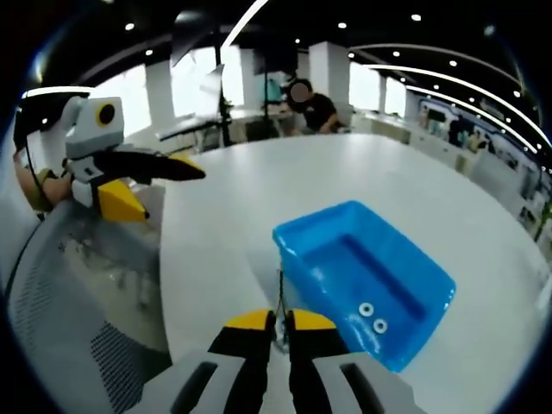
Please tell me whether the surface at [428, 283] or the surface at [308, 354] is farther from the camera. The surface at [428, 283].
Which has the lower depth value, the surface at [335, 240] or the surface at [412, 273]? The surface at [412, 273].
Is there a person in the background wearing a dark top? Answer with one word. Yes
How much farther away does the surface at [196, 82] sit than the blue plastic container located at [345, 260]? 250.9 cm.
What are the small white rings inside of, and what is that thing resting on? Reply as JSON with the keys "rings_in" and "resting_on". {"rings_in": "blue tray", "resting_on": "white table"}
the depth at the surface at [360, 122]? 259.8 cm.
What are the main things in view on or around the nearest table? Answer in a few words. Blue tray, white rings, gripper jaws, another gripper at left
